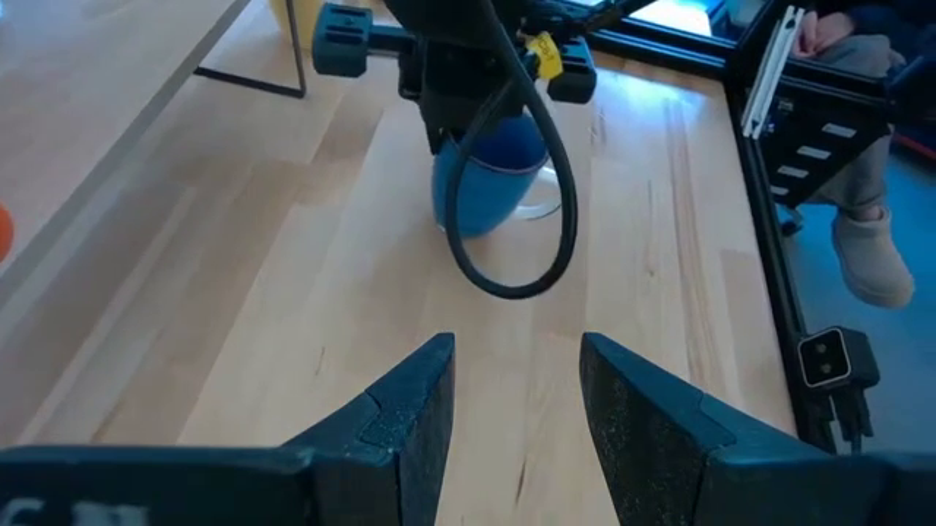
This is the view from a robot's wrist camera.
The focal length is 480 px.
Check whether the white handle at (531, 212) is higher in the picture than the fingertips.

yes

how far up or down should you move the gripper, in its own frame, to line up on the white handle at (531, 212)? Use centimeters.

down 5.4 cm

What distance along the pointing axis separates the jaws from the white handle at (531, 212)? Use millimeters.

about 365 mm

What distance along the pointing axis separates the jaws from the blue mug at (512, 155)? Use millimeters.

about 297 mm

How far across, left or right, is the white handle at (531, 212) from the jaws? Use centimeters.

right 4.7 cm

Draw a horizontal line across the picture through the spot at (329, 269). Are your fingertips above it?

no

